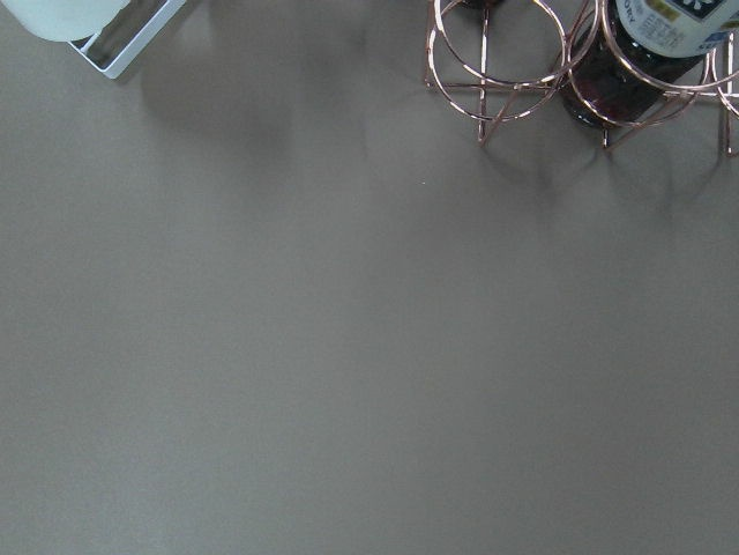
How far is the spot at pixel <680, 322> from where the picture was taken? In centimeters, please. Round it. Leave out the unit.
38

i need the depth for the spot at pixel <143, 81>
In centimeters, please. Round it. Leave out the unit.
41

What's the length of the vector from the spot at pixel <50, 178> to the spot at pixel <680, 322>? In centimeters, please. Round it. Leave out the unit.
48

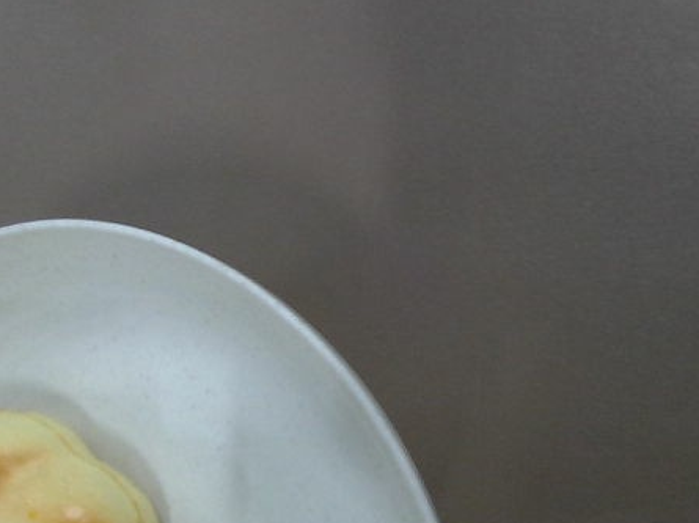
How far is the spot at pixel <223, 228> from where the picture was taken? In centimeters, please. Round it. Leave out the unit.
25

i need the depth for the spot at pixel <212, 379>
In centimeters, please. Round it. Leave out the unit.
20

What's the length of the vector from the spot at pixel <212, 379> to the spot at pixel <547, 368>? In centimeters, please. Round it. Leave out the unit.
10

